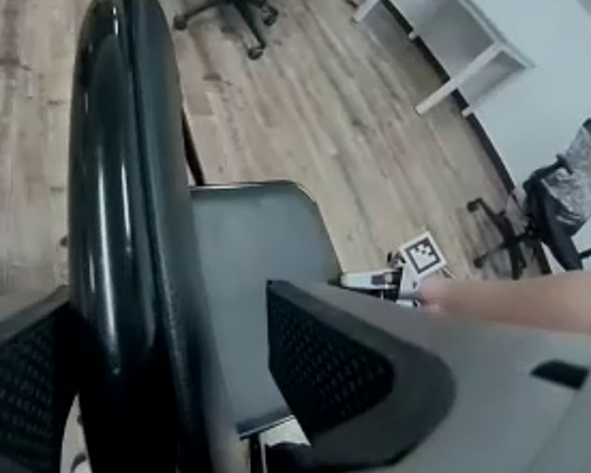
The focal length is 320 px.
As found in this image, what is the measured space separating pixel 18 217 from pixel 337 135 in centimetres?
134.3

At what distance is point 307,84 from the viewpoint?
5.038ft

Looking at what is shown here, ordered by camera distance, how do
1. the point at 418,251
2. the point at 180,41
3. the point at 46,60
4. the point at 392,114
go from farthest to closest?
the point at 392,114
the point at 180,41
the point at 46,60
the point at 418,251

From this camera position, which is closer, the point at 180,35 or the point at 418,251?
the point at 418,251

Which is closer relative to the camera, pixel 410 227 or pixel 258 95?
pixel 258 95

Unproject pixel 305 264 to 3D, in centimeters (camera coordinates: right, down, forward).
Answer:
(1.8, 5.1, 63.3)

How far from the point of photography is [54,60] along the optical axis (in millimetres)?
745

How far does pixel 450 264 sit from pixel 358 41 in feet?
5.144

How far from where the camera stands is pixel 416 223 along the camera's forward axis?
1667 mm

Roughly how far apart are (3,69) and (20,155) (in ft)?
1.095

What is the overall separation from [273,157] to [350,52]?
4.064 feet

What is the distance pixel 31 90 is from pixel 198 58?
0.705m

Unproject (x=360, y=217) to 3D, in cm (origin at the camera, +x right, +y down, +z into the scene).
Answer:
(27.0, -7.4, 142.0)

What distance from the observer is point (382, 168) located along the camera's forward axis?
1650mm

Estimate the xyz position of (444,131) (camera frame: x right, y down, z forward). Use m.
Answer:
(1.105, -0.685, 2.325)

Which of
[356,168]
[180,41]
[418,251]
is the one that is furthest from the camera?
[356,168]

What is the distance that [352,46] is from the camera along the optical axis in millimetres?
2031

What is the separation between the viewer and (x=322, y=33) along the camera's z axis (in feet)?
6.130

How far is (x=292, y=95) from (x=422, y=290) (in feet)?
3.716

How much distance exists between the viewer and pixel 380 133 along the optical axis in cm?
176.7

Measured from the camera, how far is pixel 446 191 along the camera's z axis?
1.987 meters

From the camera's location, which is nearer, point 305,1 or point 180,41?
point 180,41

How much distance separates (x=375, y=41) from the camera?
230.8 cm
